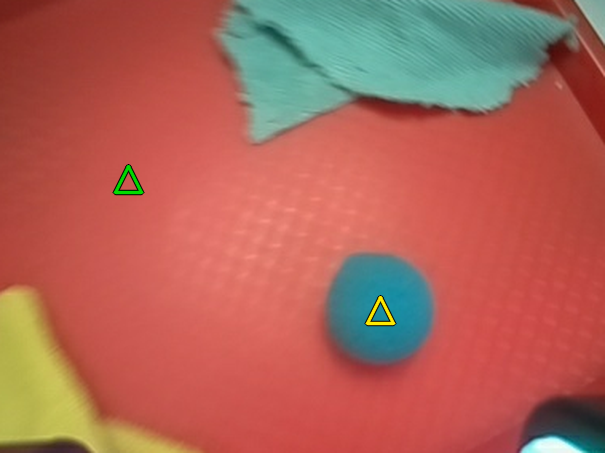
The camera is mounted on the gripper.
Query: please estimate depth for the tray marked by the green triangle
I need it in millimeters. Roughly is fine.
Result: Around 223 millimeters
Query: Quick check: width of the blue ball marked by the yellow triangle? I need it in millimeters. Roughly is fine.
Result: Around 38 millimeters
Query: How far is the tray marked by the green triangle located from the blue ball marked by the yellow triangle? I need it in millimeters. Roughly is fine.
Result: Around 122 millimeters
